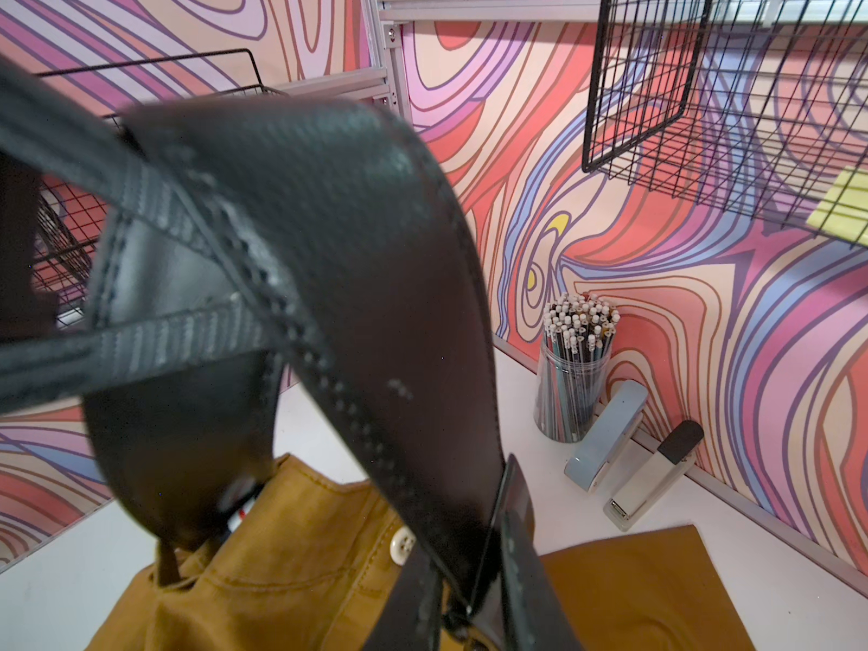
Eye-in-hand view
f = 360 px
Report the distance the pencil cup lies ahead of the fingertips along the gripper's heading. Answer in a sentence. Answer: Counting only the direction the gripper points, the pencil cup is ahead of the jaw tips by 308 mm.
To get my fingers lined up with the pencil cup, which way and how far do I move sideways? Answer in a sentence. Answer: The left/right displacement of the pencil cup relative to the tool tip is 113 mm right.
